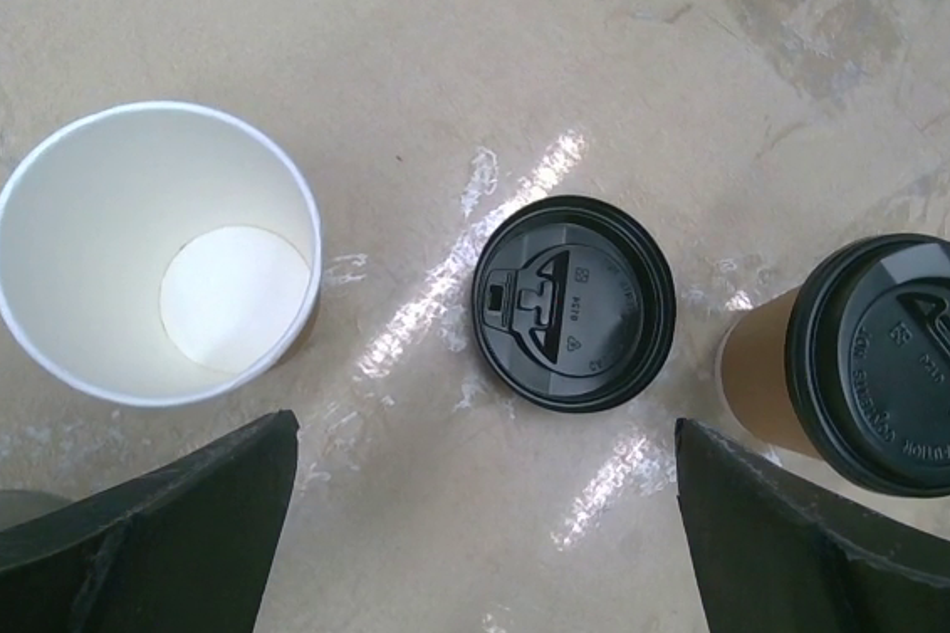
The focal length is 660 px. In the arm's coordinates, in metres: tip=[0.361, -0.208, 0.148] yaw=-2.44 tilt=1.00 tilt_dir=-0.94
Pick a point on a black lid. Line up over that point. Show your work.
Black lid: at (573, 296)
Spot straight below the gripper: (460, 429)
Gap right in the picture ~ 0.048 m
Gap up in the picture ~ 0.057 m
Picture right, in the arm's axes = (cos(yaw), sin(yaw)) = (cos(-2.44), sin(-2.44)) = (-0.764, -0.645)
Picture up, in the arm's axes = (-sin(yaw), cos(yaw)) = (0.645, -0.764)
Move = gap right * picture right + gap up * picture up = 0.048 * (-0.764, -0.645) + 0.057 * (0.645, -0.764) = (0.000, -0.075) m
New position = tip + move = (0.361, -0.208) + (0.000, -0.075) = (0.361, -0.283) m
Distance to move = sqrt(0.000**2 + (-0.075)**2) = 0.075 m
Lined up to begin with (within 0.02 m)? 0.075 >= 0.02, so no
